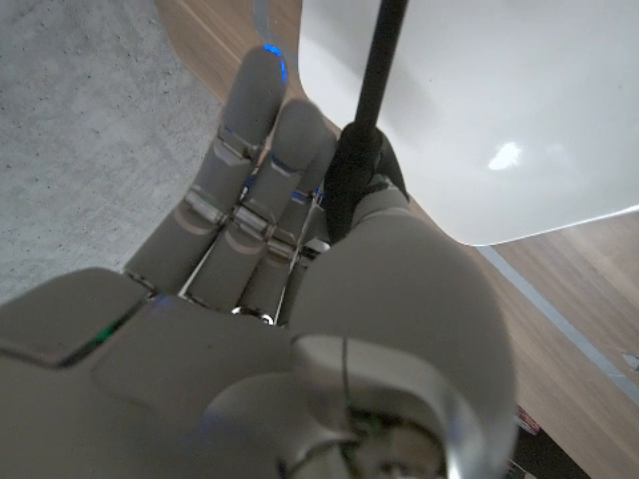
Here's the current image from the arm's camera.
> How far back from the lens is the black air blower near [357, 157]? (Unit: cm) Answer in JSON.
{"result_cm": 11.1}
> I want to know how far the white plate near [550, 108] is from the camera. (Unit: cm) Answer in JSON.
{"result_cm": 14.8}
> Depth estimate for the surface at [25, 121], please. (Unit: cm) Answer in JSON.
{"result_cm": 39.6}
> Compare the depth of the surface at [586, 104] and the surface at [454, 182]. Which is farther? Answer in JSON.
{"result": "surface at [454, 182]"}
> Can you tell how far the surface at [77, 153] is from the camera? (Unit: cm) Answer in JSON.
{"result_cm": 50.3}
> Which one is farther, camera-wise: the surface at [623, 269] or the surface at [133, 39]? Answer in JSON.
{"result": "surface at [133, 39]"}
